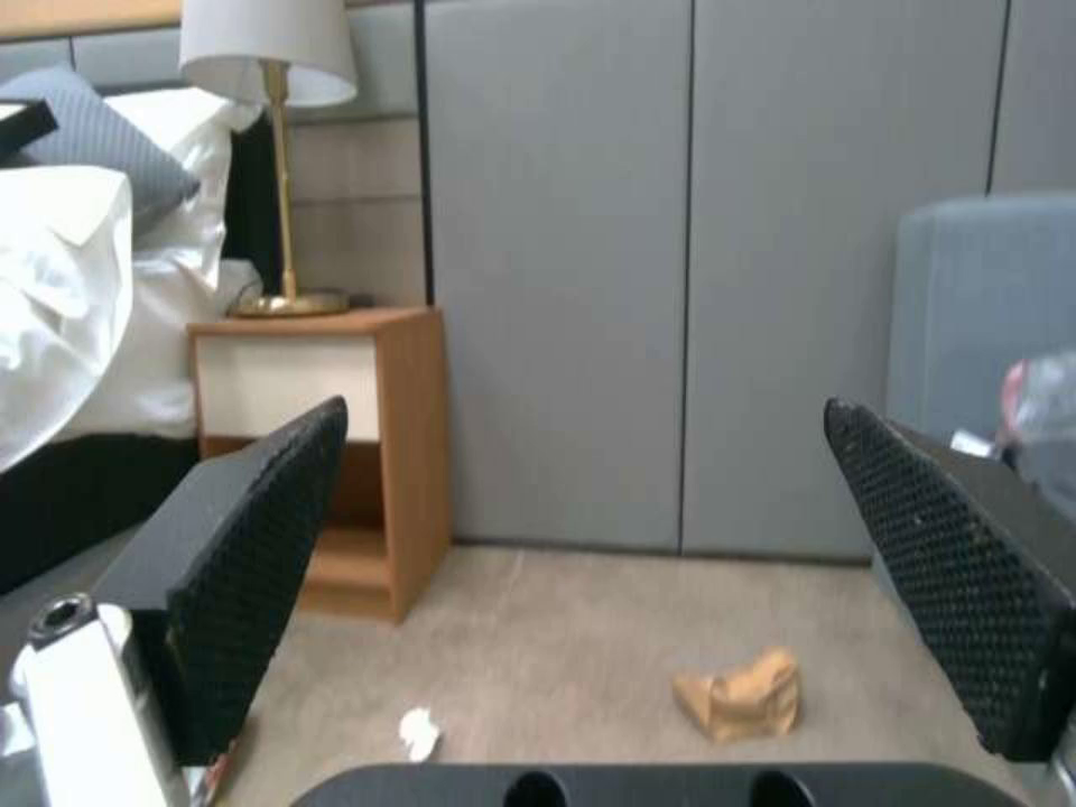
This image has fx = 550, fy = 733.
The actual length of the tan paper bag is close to 6.7 inches.
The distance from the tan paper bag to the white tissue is 18.1 inches.
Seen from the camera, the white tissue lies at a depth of 30.2 inches.
